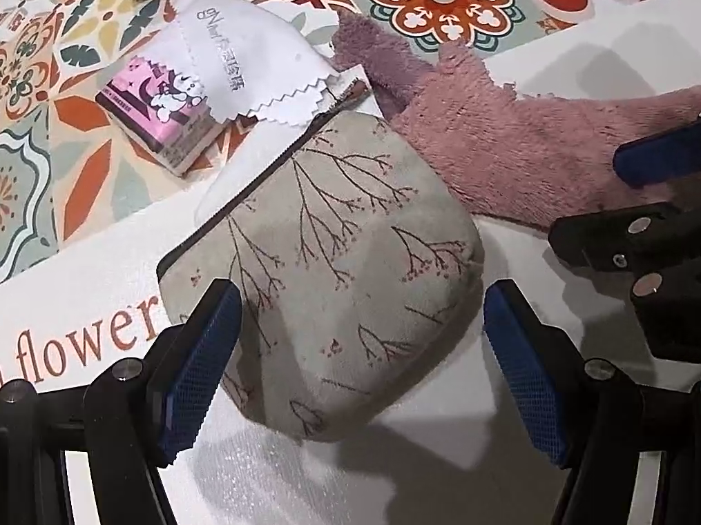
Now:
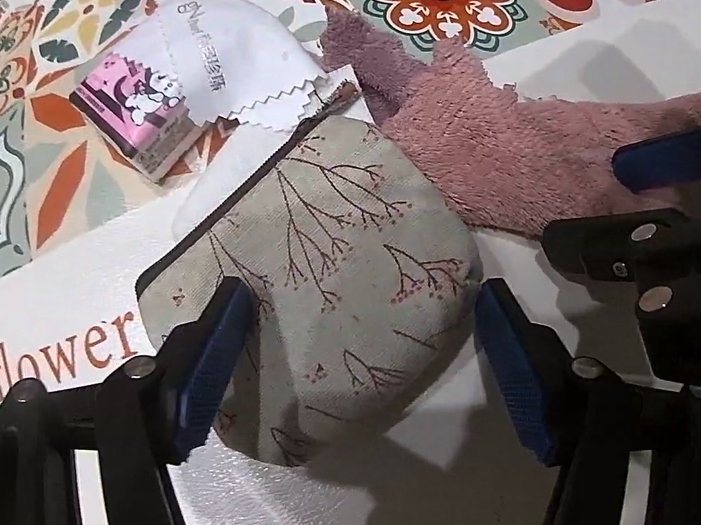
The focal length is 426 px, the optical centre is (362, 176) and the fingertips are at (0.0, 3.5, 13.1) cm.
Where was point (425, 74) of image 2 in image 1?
[431, 74]
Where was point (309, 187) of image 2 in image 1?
[322, 175]
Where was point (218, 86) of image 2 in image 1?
[237, 86]
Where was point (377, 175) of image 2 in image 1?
[386, 164]
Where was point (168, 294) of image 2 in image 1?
[187, 275]
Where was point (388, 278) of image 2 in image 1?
[397, 258]
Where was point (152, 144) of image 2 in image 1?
[177, 140]
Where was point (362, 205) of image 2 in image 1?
[371, 191]
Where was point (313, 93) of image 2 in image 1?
[325, 90]
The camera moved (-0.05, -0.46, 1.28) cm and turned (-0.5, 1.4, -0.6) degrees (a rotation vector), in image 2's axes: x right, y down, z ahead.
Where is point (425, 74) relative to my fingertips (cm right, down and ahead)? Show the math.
In image 1: (431, 74)
Lens distortion: small
With the camera's turn undone = (431, 74) rotated by (0.5, -1.4, 0.6) degrees = (422, 71)
Shift in x = 422 - 425 = -3 px, too small to triangulate
Depth by eye ≈ 14.5 cm
Right of the camera = (x - centre x) × depth / focal length = (425 - 362) × 14.5 / 426 = 2.1 cm
Down from the camera = (y - centre y) × depth / focal length = (74 - 176) × 14.5 / 426 = -3.5 cm
From the fingertips = (right, down, depth) - fingertips = (2.1, -3.5, 14.5) - (0.0, 3.5, 13.1) = (2.1, -7.0, 1.4) cm
If I closed now, would that point be between the fingertips? no
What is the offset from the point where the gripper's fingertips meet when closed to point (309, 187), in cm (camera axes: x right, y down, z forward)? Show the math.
In image 1: (322, 175)
Lens distortion: small
With the camera's turn undone = (322, 175) rotated by (0.5, -1.4, 0.6) degrees = (312, 171)
Shift in y = 171 - 187 = -16 px
Pixels from centre = 171 - 176 = -5 px
Depth = (focal length × move down - pixels from centre × move ahead) / shift = (426 × (-0.46) - (-5) × 1.28) / (-16) = (-195.96 - (-6.4)) / (-16) = -189.56 / (-16) = 11.8 cm
Right of the camera = (x - centre x) × depth / focal length = (309 - 362) × 11.8 / 426 = -1.5 cm
Down from the camera = (y - centre y) × depth / focal length = (187 - 176) × 11.8 / 426 = 0.3 cm
From the fingertips = (right, down, depth) - fingertips = (-1.5, 0.3, 11.8) - (0.0, 3.5, 13.1) = (-1.5, -3.2, -1.3) cm
If I closed now, would that point be between the fingertips? no
